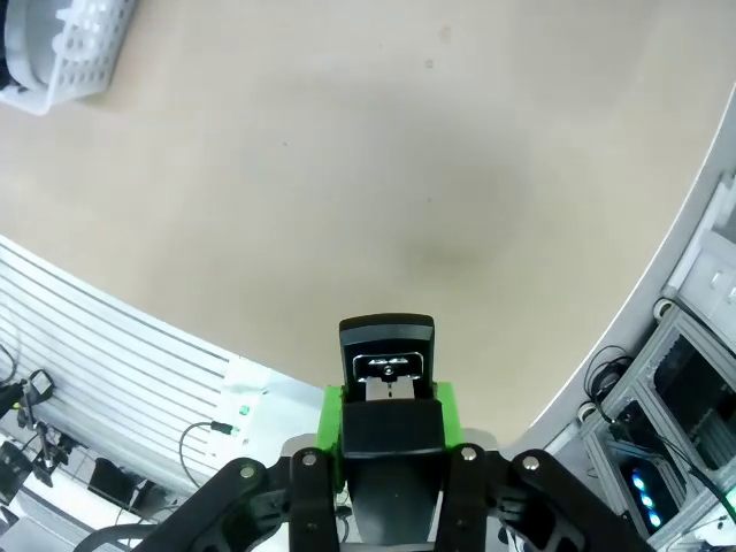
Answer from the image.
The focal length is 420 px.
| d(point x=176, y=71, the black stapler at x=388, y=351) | 24 centimetres |
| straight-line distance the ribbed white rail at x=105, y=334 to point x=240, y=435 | 25 centimetres |
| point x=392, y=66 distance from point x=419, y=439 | 22 centimetres |
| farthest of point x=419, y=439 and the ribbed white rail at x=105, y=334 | The ribbed white rail at x=105, y=334 |
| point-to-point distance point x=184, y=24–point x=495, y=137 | 23 centimetres |
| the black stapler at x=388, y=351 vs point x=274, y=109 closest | The black stapler at x=388, y=351 |
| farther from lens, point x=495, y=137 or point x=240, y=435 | Point x=240, y=435 |
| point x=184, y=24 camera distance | 22 centimetres |
